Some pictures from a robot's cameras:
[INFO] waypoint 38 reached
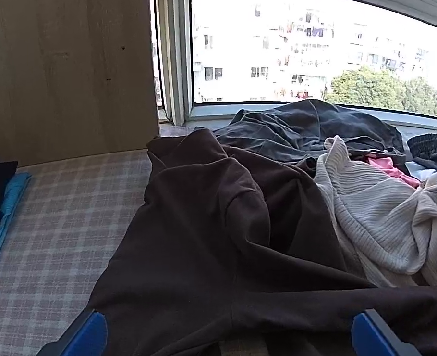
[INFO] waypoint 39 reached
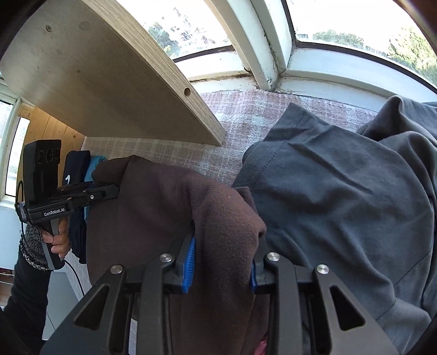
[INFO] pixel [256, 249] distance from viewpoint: 3.5 in.
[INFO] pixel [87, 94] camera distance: 5.6 in.
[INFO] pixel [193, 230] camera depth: 4.3 in.
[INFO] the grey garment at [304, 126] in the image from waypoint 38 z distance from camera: 24.0 in.
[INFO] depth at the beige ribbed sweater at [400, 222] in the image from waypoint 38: 12.7 in.
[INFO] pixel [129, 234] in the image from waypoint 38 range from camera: 14.9 in.
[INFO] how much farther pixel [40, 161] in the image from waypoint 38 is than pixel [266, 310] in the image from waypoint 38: 10.7 in.
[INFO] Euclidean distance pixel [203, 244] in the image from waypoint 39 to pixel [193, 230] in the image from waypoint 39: 0.6 in.
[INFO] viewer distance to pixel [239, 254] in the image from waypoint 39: 3.3 in.
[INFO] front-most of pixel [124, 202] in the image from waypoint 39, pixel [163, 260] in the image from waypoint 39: Pixel [163, 260] in the image from waypoint 39.
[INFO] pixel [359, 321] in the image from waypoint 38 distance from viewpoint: 3.4 in.
